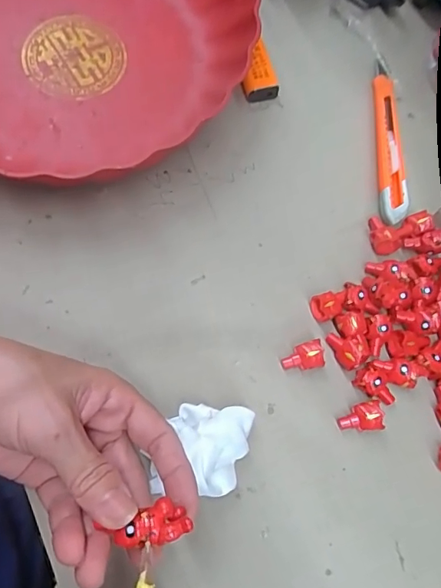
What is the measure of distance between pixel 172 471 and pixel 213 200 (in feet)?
0.587

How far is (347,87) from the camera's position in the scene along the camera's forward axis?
36.0cm

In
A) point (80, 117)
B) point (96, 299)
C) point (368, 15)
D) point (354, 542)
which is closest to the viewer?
point (354, 542)

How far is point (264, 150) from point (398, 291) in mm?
135

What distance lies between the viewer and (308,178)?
0.337 m

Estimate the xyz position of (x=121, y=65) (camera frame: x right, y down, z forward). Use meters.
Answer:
(-0.071, -0.164, 0.352)

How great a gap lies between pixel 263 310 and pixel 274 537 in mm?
130

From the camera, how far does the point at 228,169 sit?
0.334m

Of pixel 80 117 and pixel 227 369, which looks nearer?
pixel 227 369

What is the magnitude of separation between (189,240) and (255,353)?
0.086 m

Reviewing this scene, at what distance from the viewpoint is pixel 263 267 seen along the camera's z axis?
31.4cm

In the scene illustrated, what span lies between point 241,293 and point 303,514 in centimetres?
13.4

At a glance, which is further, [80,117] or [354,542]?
[80,117]

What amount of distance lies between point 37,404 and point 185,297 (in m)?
0.124

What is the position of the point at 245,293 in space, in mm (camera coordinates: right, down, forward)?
(16, 0, 306)

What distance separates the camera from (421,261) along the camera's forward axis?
1.019 feet

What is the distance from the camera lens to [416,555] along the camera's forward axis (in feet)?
0.863

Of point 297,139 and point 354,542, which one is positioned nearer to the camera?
point 354,542

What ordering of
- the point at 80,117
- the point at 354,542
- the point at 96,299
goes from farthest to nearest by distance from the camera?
the point at 80,117
the point at 96,299
the point at 354,542

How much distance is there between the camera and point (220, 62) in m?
0.347

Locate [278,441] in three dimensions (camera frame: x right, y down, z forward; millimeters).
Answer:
(33, 86, 277)

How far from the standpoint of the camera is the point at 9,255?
299 millimetres

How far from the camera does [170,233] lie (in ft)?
1.037
